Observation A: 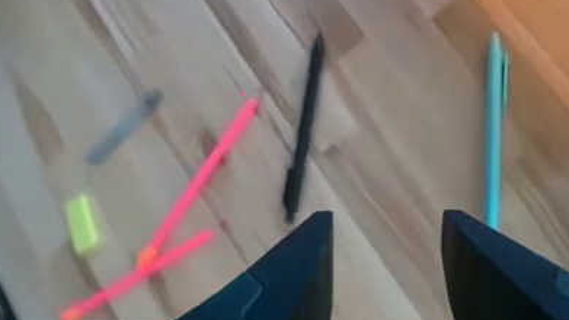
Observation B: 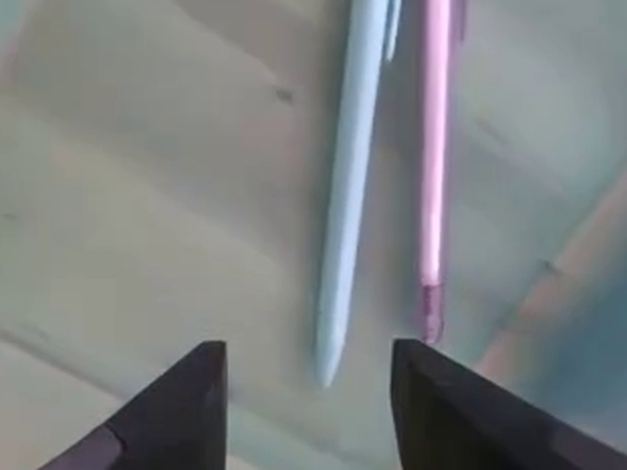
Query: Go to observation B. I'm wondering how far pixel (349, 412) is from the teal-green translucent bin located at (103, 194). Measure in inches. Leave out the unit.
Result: 4.1
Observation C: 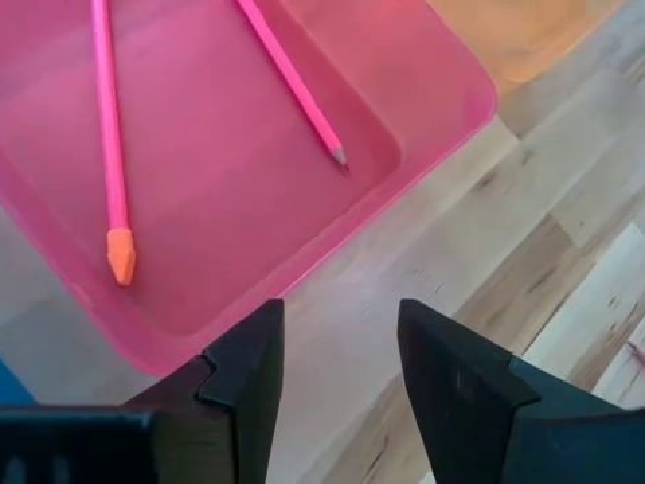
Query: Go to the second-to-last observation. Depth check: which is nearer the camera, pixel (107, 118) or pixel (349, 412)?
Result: pixel (107, 118)
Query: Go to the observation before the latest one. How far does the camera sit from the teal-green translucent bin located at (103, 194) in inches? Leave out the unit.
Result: 7.0
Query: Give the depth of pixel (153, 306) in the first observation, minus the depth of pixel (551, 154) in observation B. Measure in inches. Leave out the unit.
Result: 8.1
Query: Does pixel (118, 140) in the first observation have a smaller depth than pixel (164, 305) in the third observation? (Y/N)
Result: N.
